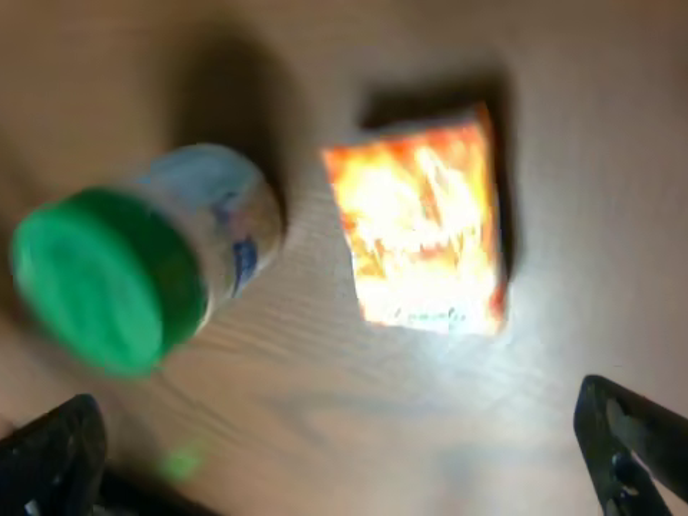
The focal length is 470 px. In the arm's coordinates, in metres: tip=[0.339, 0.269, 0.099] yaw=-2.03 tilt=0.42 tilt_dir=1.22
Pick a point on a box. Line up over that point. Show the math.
Box: pixel (427, 228)
Where the gripper would land: (425, 263)
Gap right in the picture: about -0.001 m
Gap up in the picture: about 0.013 m
Picture right, in the arm's axes = (cos(yaw), sin(yaw)) = (cos(-2.03), sin(-2.03)) = (-0.443, -0.896)
Picture up, in the arm's axes = (-sin(yaw), cos(yaw)) = (0.896, -0.443)
Move = gap right * picture right + gap up * picture up = -0.001 * (-0.443, -0.896) + 0.013 * (0.896, -0.443) = (0.012, -0.005) m
Goal = tip + move = (0.339, 0.269) + (0.012, -0.005) = (0.351, 0.264) m
Distance to move = sqrt(0.012^2 + (-0.005)^2) = 0.013 m
Already lined up (within 0.02 m)? 0.013 < 0.02, so yes
